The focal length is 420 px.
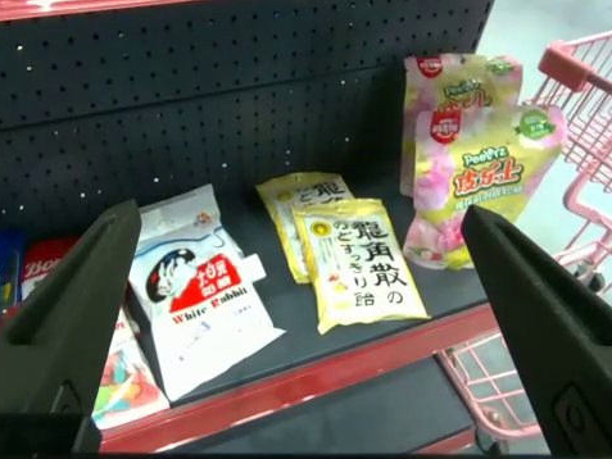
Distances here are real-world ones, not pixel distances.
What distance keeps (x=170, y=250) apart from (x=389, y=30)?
0.392 meters

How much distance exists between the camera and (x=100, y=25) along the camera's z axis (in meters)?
0.414

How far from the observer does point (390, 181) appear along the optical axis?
2.182 feet

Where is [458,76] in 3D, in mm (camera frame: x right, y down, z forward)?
(203, -205, 584)

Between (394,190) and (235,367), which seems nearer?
(235,367)

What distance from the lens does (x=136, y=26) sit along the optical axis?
16.87 inches

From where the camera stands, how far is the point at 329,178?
2.138 ft

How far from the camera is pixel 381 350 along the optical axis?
1.622 ft

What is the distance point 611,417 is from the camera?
0.075 metres

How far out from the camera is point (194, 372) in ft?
1.399

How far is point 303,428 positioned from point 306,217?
443mm

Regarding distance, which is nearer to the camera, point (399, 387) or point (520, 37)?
point (399, 387)

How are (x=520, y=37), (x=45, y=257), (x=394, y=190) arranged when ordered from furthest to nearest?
(x=520, y=37), (x=394, y=190), (x=45, y=257)

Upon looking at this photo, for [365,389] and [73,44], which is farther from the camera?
[365,389]

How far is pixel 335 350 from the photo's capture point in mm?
472

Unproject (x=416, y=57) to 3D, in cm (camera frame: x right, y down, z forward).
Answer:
(15.0, -23.7, 59.5)

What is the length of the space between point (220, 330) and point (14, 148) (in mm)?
313

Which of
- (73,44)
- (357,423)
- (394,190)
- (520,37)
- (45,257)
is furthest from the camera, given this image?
(520,37)

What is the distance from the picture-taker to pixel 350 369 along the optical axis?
1.601 feet

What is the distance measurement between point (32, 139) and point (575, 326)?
53.7cm

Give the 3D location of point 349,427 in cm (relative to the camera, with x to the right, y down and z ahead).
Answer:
(8.1, 37.3, 79.4)

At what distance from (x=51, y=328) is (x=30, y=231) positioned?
0.551m

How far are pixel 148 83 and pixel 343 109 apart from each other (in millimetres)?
268
